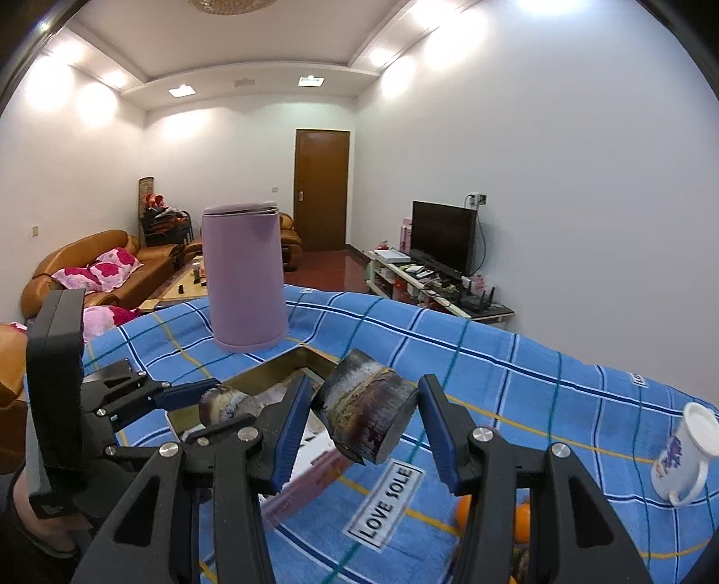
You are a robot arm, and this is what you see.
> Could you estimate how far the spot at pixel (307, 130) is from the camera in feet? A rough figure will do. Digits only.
12
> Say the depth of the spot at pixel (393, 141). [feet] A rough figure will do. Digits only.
9
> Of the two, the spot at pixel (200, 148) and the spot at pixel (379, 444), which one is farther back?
spot at pixel (200, 148)
